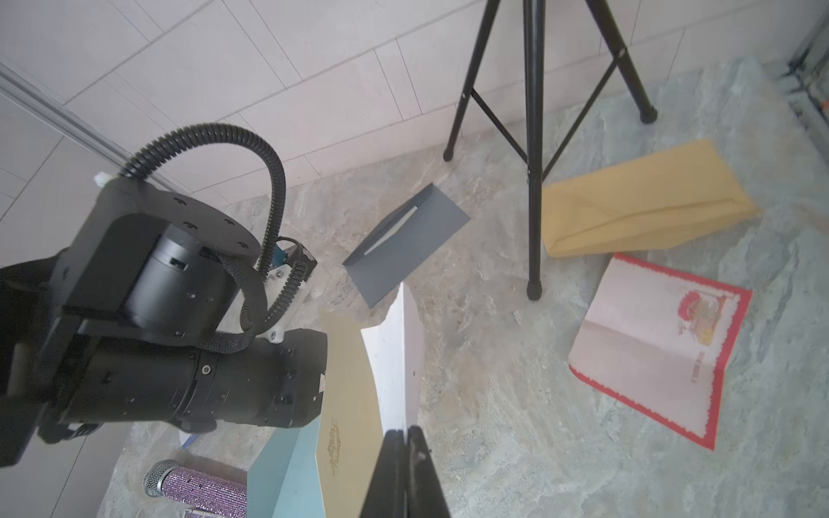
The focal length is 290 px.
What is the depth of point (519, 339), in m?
0.384
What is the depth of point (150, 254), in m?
0.150
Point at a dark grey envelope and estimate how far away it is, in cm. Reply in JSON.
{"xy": [378, 270], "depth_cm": 52.2}
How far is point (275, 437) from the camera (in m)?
0.433
